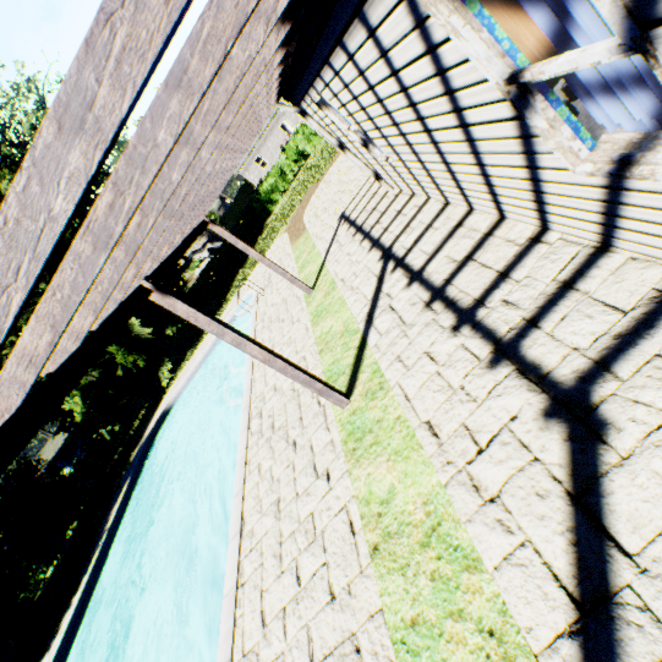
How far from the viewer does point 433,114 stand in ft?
11.1

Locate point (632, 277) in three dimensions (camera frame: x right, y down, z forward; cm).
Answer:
(229, -41, 300)

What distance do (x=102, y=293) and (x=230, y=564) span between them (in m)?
4.61

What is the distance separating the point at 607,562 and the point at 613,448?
654mm

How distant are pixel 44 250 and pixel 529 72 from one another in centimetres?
233

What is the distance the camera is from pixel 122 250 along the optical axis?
273cm

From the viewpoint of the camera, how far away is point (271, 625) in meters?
4.31

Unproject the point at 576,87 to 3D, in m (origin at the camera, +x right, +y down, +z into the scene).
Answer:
(1.55, -1.54, 2.45)

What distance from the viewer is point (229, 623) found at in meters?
4.91

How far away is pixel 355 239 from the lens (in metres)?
9.18

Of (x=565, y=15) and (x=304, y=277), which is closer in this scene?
(x=565, y=15)

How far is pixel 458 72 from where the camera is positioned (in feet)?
8.15

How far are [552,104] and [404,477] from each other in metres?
3.24

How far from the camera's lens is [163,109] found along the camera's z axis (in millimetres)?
1752

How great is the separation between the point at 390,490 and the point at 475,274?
2593 millimetres

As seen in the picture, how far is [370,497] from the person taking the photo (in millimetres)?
4102

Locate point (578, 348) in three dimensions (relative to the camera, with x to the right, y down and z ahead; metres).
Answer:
(1.91, 0.13, 3.06)

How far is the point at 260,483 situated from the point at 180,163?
5250mm

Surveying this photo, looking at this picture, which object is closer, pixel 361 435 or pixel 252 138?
pixel 361 435

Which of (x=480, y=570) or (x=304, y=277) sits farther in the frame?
(x=304, y=277)

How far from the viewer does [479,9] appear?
213cm

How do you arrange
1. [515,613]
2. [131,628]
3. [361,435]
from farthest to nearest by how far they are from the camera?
1. [131,628]
2. [361,435]
3. [515,613]

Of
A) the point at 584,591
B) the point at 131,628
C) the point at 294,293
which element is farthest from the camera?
the point at 131,628
